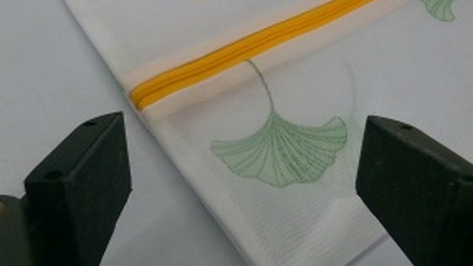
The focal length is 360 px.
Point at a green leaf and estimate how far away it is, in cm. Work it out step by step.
Pixel: (285, 156)
Endpoints: (212, 142), (334, 155)
Size in the image = √((334 − 212)² + (155 − 142)²) = 123 px
Actual size ≈ 5.8 cm
Depth = focal length × actual size ÷ size in the image = 360 × 5.8 ÷ 123 = 17.0 cm
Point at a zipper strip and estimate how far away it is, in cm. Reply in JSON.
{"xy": [197, 70], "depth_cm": 17.7}
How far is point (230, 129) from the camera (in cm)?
17.3
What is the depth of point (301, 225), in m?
0.154
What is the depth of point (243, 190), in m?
0.160
